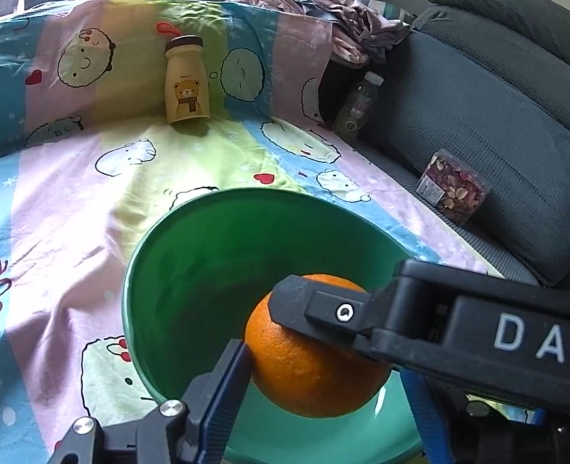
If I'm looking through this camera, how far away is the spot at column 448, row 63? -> 60.5 cm
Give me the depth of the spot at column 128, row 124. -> 40.2 cm
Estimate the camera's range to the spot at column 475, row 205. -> 48.9 cm
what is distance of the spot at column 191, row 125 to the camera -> 45.2 cm
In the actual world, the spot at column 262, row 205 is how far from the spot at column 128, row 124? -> 30.4 cm
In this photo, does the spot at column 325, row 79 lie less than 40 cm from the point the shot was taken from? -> No
